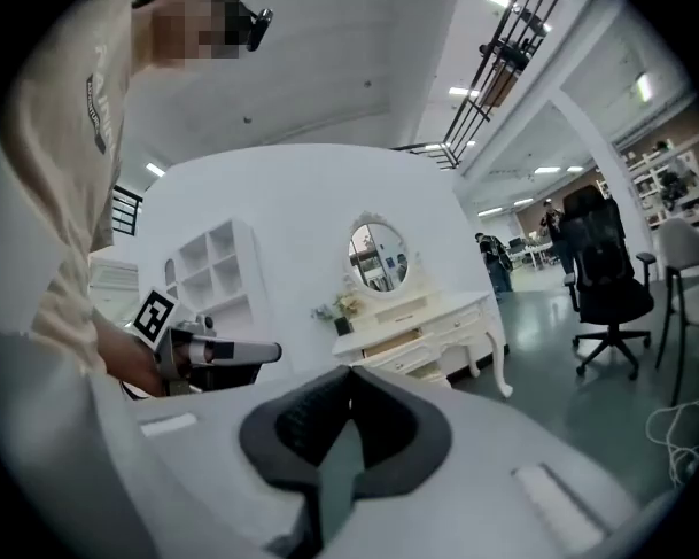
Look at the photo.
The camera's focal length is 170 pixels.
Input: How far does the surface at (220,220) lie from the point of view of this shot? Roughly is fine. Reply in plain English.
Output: From the lens, the surface at (220,220) is about 60 inches away.
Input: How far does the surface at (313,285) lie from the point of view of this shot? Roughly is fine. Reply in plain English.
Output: From the lens, the surface at (313,285) is about 55 inches away.
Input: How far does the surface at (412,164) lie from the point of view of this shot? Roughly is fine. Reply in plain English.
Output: From the lens, the surface at (412,164) is about 60 inches away.
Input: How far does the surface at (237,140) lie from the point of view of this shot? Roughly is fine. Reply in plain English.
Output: From the lens, the surface at (237,140) is about 118 inches away.
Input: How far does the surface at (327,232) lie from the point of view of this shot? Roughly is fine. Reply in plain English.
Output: From the lens, the surface at (327,232) is about 57 inches away.
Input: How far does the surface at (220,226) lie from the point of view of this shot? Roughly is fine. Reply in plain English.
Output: From the lens, the surface at (220,226) is about 49 inches away.
